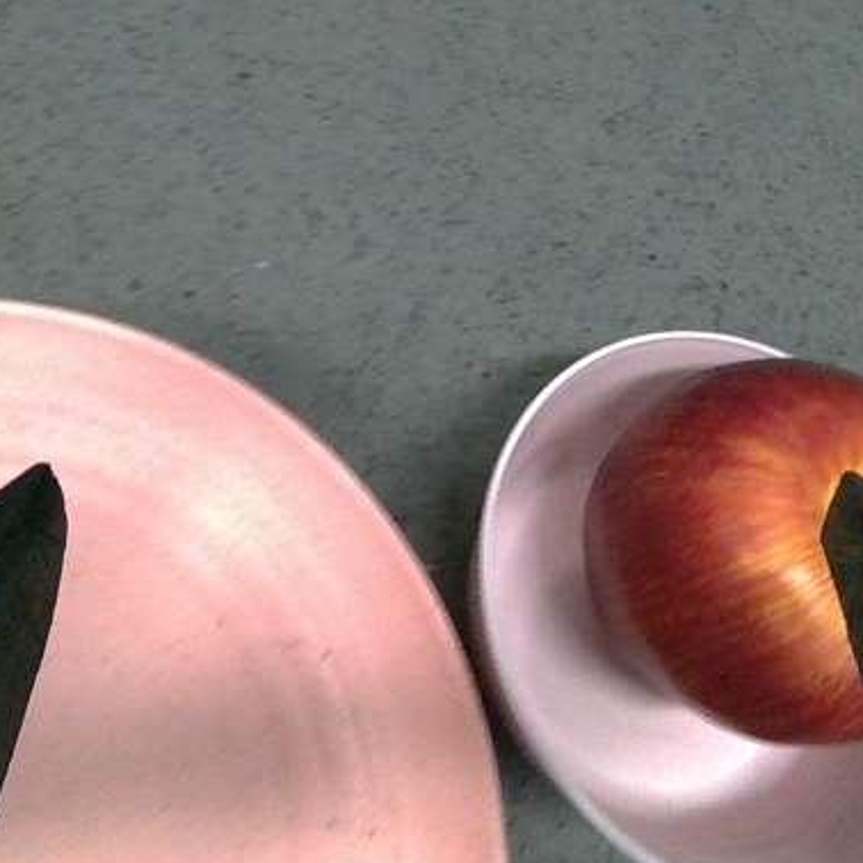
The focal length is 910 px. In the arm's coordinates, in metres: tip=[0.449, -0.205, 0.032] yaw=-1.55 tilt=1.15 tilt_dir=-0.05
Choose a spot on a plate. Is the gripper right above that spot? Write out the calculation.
Plate: at (254, 702)
Going straight down, the gripper lands at: (297, 732)
Error right in the picture ~ -0.010 m
Error up in the picture ~ 0.005 m
Picture right, in the arm's axes = (cos(yaw), sin(yaw)) = (cos(-1.55), sin(-1.55)) = (0.021, -1.000)
Picture up, in the arm's axes = (-sin(yaw), cos(yaw)) = (1.000, 0.021)
Move = error right * picture right + error up * picture up = -0.010 * (0.021, -1.000) + 0.005 * (1.000, 0.021) = (0.005, 0.010) m
New position = tip + move = (0.449, -0.205) + (0.005, 0.010) = (0.454, -0.195) m
Distance to move = sqrt(0.005**2 + 0.010**2) = 0.011 m
Lined up (within 0.02 m)? 0.011 < 0.02, so yes
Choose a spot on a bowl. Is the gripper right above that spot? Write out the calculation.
Bowl: at (686, 793)
Going straight down, the gripper lands at: (297, 732)
Error right in the picture ~ 0.092 m
Error up in the picture ~ -0.008 m
Picture right, in the arm's axes = (cos(yaw), sin(yaw)) = (cos(-1.55), sin(-1.55)) = (0.021, -1.000)
Picture up, in the arm's axes = (-sin(yaw), cos(yaw)) = (1.000, 0.021)
Move = error right * picture right + error up * picture up = 0.092 * (0.021, -1.000) + (-0.008) * (1.000, 0.021) = (-0.006, -0.092) m
New position = tip + move = (0.449, -0.205) + (-0.006, -0.092) = (0.443, -0.297) m
Distance to move = sqrt((-0.006)**2 + (-0.092)**2) = 0.092 m
Lined up (within 0.02 m)? 0.092 >= 0.02, so no
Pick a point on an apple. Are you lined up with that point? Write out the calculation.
Apple: at (711, 494)
Going straight down, the gripper lands at: (297, 732)
Error right in the picture ~ 0.069 m
Error up in the picture ~ 0.033 m
Picture right, in the arm's axes = (cos(yaw), sin(yaw)) = (cos(-1.55), sin(-1.55)) = (0.021, -1.000)
Picture up, in the arm's axes = (-sin(yaw), cos(yaw)) = (1.000, 0.021)
Move = error right * picture right + error up * picture up = 0.069 * (0.021, -1.000) + 0.033 * (1.000, 0.021) = (0.034, -0.068) m
New position = tip + move = (0.449, -0.205) + (0.034, -0.068) = (0.483, -0.273) m
Distance to move = sqrt(0.034**2 + (-0.068)**2) = 0.076 m
Lined up (within 0.02 m)? 0.076 >= 0.02, so no
